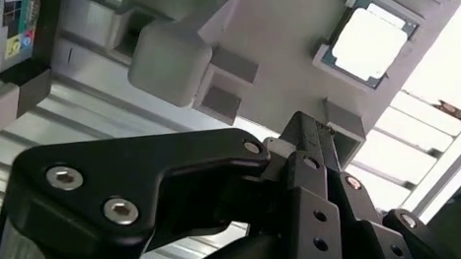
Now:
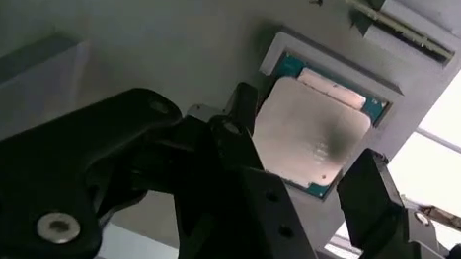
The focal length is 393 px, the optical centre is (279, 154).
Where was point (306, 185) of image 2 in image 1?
[366, 79]
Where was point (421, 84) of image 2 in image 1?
[436, 15]
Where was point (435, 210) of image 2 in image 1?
[444, 106]
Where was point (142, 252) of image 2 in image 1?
hidden
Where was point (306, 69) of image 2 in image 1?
[372, 4]
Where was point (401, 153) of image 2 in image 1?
[423, 62]
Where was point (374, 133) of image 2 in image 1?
[408, 45]
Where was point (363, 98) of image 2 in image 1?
[403, 22]
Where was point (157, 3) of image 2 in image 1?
out of view
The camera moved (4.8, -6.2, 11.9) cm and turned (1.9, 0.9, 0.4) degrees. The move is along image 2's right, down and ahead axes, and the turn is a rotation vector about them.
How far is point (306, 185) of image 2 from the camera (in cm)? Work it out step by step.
Match in image 1: (366, 79)
Lens distortion: small
Corrected for the turn = (366, 79) rotated by (-1.9, -0.9, -0.4) degrees = (359, 92)
Shift in y = 92 − 185 = -93 px
Pixels from centre = 92 − 154 = -62 px
Depth = (focal length × move down − pixels from centre × move ahead) / shift = (393 × (-6.2) − (-62) × 11.9) / (-93) = (-2436.6 − (-737.8)) / (-93) = -1698.8 / (-93) = 18.3 cm
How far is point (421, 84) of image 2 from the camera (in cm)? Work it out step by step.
Match in image 1: (436, 15)
Lens distortion: small
Corrected for the turn = (436, 15) rotated by (-1.9, -0.9, -0.4) degrees = (426, 29)
Shift in y = 29 − 84 = -55 px
Pixels from centre = 29 − 154 = -125 px
Depth = (focal length × move down − pixels from centre × move ahead) / shift = (393 × (-6.2) − (-125) × 11.9) / (-55) = (-2436.6 − (-1487.5)) / (-55) = -949.1 / (-55) = 17.3 cm
